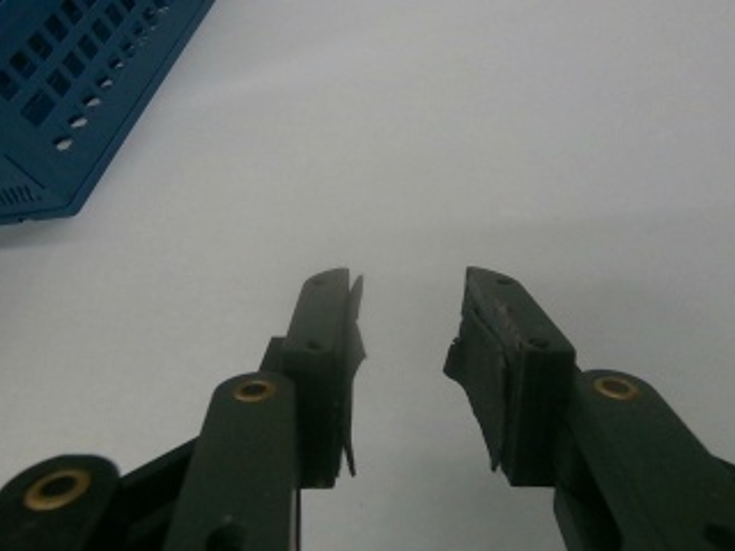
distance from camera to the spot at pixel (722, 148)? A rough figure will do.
17 cm
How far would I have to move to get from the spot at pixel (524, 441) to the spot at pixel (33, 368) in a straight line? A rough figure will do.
23 cm
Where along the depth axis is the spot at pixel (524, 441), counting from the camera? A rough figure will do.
7 cm
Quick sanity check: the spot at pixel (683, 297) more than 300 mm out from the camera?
no
